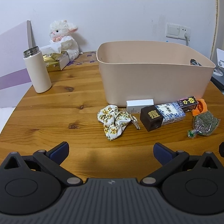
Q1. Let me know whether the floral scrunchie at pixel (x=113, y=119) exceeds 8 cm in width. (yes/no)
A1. No.

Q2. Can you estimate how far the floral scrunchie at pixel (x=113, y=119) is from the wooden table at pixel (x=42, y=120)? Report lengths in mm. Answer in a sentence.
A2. The distance separating the wooden table at pixel (x=42, y=120) and the floral scrunchie at pixel (x=113, y=119) is roughly 184 mm.

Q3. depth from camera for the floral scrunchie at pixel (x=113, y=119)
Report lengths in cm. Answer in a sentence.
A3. From the lens, the floral scrunchie at pixel (x=113, y=119) is about 24.8 cm away.

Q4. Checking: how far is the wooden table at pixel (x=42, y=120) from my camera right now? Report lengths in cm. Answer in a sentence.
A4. The z-distance from the camera to the wooden table at pixel (x=42, y=120) is 29.2 cm.

